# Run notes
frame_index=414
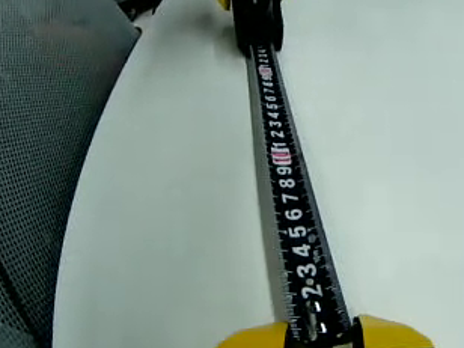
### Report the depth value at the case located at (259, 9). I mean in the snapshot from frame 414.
259 mm

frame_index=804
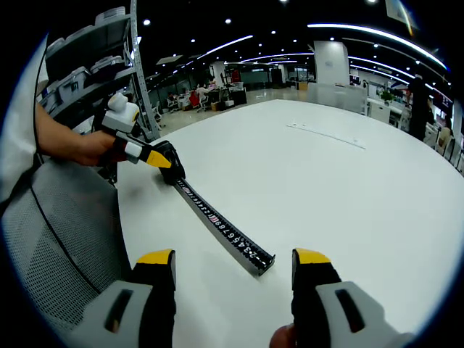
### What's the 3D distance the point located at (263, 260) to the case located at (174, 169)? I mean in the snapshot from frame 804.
246 mm

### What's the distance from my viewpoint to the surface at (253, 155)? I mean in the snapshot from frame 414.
199 mm

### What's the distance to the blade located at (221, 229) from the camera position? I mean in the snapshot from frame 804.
196 mm

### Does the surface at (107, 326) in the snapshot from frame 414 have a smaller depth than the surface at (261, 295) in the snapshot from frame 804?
no

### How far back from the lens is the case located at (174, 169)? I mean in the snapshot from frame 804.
304 mm

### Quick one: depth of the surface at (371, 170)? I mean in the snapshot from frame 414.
170 mm

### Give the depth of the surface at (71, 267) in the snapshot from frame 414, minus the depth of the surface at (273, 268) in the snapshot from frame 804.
26 mm

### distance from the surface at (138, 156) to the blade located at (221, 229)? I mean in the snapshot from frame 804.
203 mm

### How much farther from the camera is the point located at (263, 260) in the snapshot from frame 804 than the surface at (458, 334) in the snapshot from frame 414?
49 mm

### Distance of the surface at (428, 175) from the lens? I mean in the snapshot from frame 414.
158 mm

